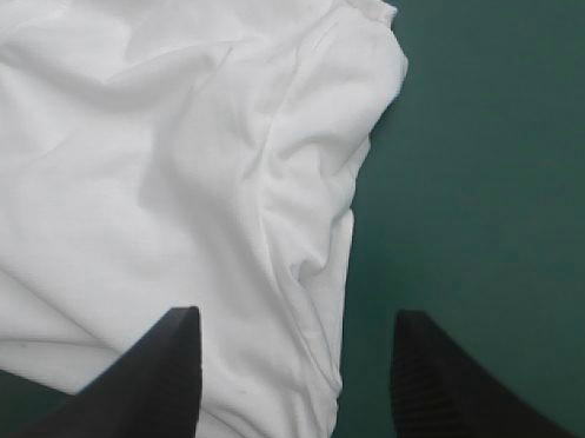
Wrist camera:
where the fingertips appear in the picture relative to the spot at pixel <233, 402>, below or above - above
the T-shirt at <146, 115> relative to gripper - left by 8.2 cm, up by 0.2 cm, forward by 21.5 cm
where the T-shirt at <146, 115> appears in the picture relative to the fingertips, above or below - above
